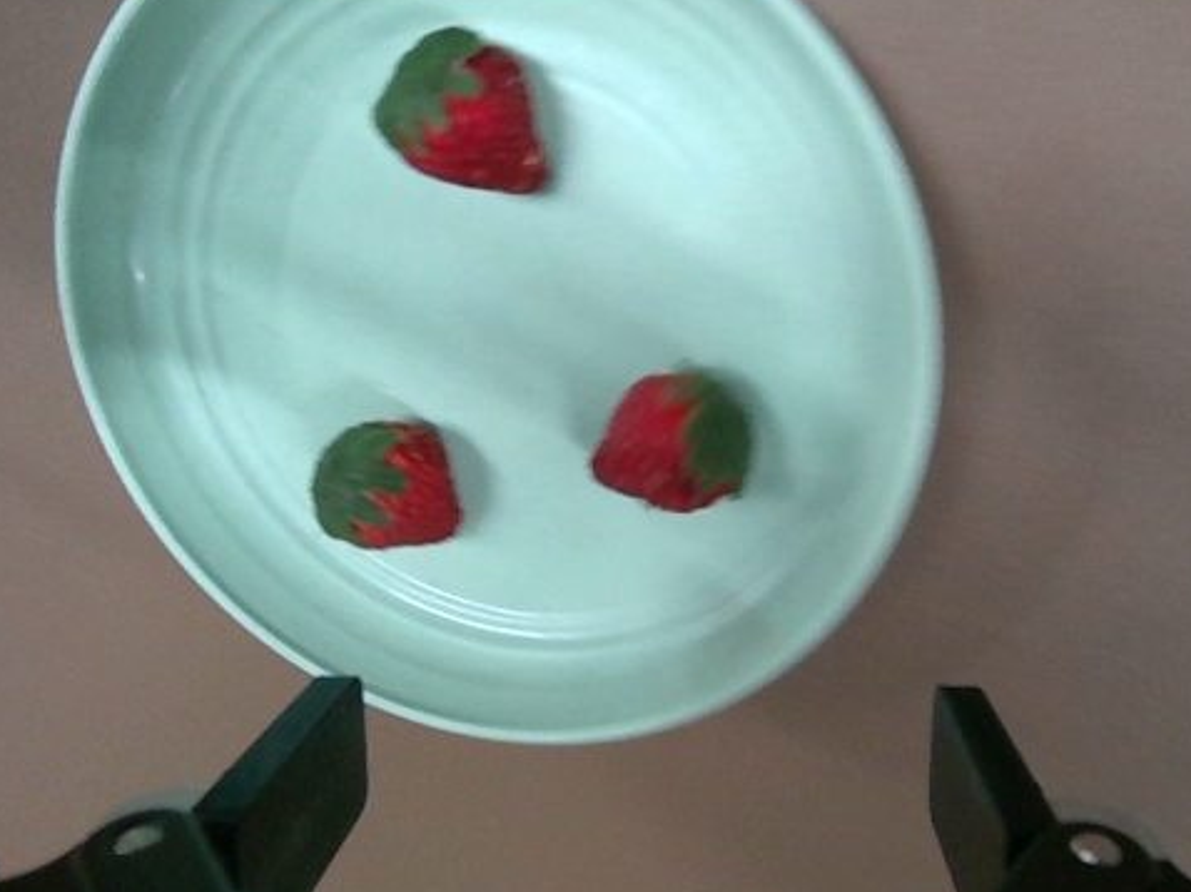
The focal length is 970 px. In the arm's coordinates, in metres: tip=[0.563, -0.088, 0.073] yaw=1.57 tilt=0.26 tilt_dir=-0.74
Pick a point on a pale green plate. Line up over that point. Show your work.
Pale green plate: at (865, 188)
Spot straight below the gripper: (719, 552)
Error right in the picture ≈ 0.033 m
Error up in the picture ≈ 0.088 m
Picture right, in the arm's axes = (cos(yaw), sin(yaw)) = (cos(1.57), sin(1.57)) = (0.001, 1.000)
Picture up, in the arm's axes = (-sin(yaw), cos(yaw)) = (-1.000, 0.001)
Move = error right * picture right + error up * picture up = 0.033 * (0.001, 1.000) + 0.088 * (-1.000, 0.001) = (-0.088, 0.033) m
Target = tip + move = (0.563, -0.088) + (-0.088, 0.033) = (0.475, -0.055) m
Length of the move = sqrt((-0.088)^2 + 0.033^2) = 0.094 m
Lined up to begin with (within 0.02 m)? 0.094 >= 0.02, so no
